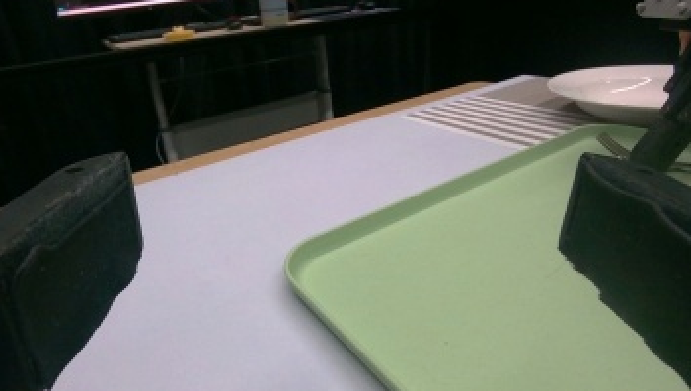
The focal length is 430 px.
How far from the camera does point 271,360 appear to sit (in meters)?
0.221

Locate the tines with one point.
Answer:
(614, 143)

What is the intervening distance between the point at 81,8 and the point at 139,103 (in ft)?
1.589

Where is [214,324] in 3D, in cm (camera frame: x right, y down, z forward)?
(-7.7, 7.5, 24.8)

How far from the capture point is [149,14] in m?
1.535

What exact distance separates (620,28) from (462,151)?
1.765ft

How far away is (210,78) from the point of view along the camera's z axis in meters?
1.830

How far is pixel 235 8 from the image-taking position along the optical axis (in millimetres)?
1624

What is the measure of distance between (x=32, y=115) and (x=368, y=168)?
174.4cm

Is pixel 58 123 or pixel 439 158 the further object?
pixel 58 123

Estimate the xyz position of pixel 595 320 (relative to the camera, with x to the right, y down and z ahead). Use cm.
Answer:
(12.6, 6.4, 22.6)

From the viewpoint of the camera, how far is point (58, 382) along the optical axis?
0.702ft

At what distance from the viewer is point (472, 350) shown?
0.704ft

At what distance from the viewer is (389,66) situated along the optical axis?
2160 millimetres

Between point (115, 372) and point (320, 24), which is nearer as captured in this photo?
point (115, 372)

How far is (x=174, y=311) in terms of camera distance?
0.261 meters

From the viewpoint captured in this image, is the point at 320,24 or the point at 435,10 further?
the point at 435,10

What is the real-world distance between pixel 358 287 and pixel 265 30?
122.2 centimetres
